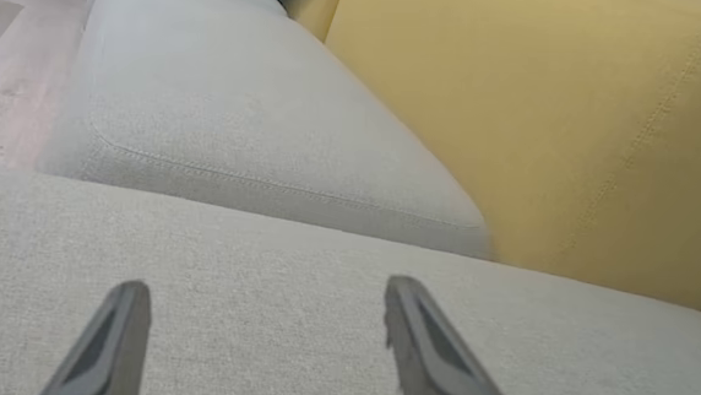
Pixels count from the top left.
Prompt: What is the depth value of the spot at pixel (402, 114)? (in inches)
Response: 47.8 in.

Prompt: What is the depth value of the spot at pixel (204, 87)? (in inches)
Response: 30.8 in.

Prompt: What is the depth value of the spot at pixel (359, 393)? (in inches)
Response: 12.9 in.

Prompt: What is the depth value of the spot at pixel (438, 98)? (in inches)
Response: 43.9 in.

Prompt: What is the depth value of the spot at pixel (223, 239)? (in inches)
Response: 17.1 in.

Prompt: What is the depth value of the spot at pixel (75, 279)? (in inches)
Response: 12.7 in.

